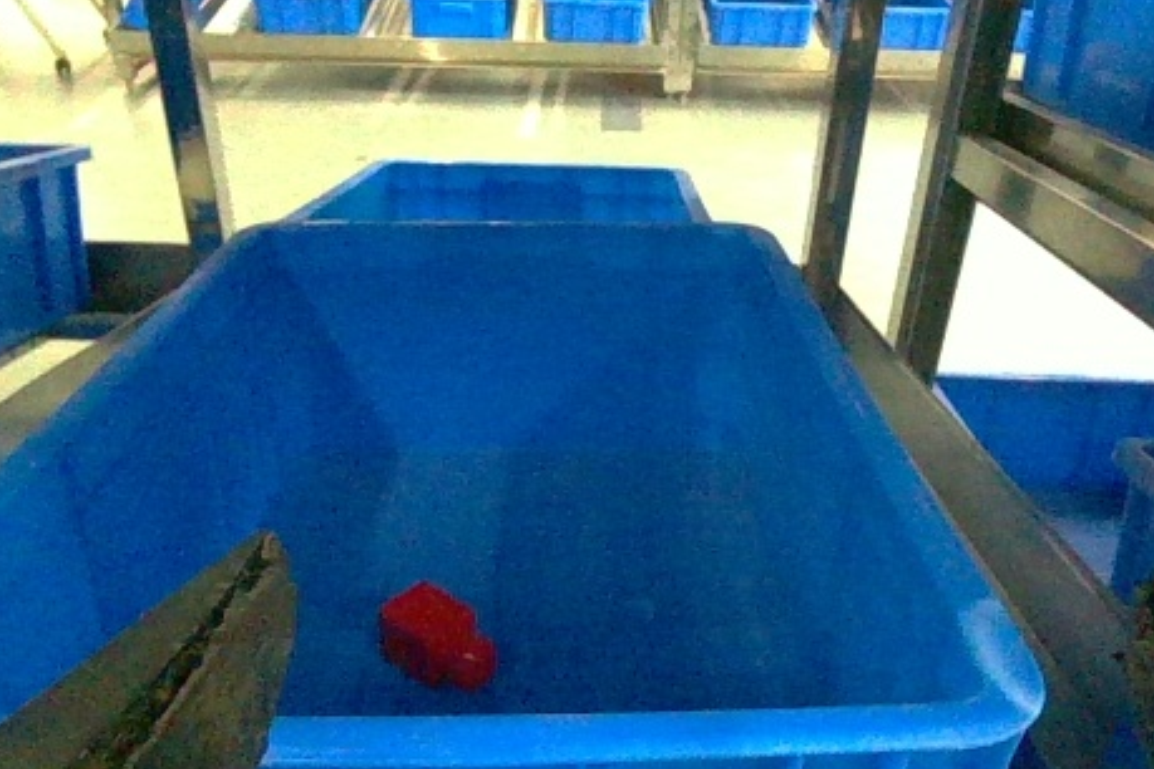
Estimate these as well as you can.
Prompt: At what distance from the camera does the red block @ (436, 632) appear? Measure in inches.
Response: Depth: 18.8 inches.

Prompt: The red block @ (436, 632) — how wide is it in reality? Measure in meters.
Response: Probably around 0.043 meters.

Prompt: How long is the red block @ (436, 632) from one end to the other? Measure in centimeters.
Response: It's about 6.2 centimeters long.

